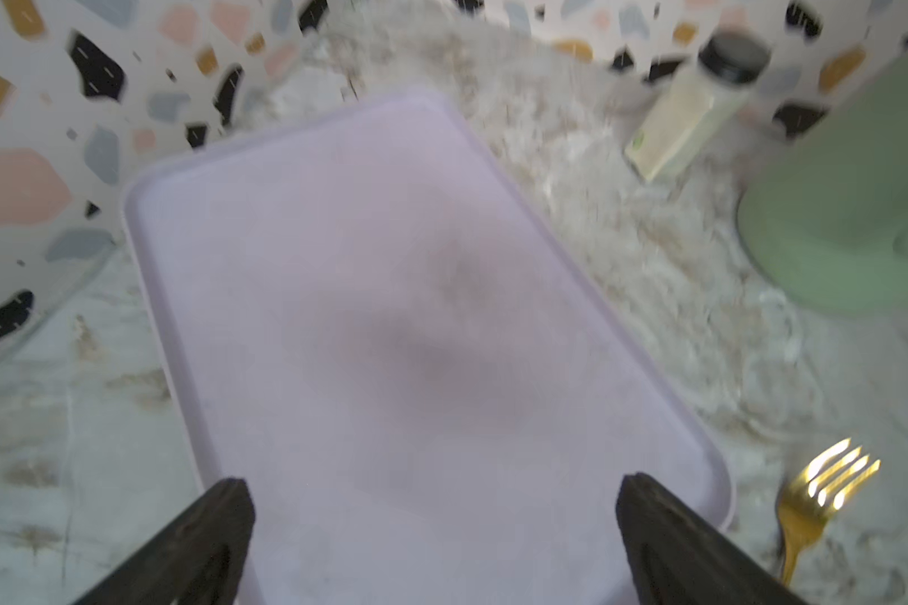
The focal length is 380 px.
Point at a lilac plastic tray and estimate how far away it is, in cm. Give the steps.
Position in the image: (407, 370)
Edges: (191, 446), (612, 313)
Size in the image = √((612 - 191)² + (446 - 313)²) = 442 px
True size ≈ 28.7 cm
Depth = focal length · true size / size in the image = 380 · 28.7 / 442 = 24.7 cm
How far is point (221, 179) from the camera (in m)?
0.30
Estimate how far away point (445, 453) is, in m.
0.23
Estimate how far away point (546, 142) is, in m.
0.37
